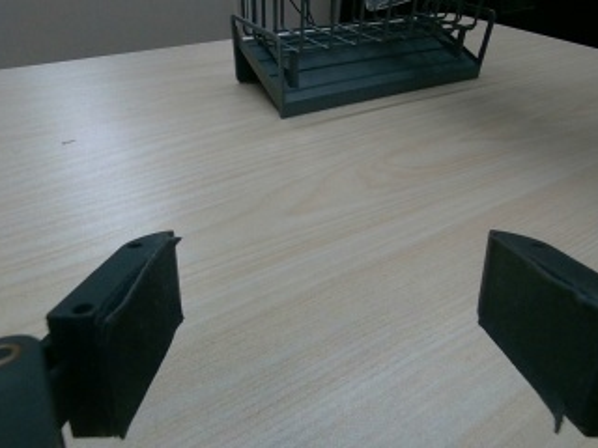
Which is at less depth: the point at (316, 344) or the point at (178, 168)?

point at (316, 344)

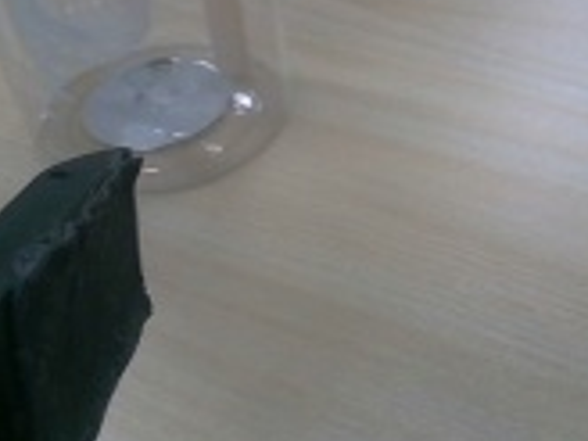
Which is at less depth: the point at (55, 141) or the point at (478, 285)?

point at (478, 285)

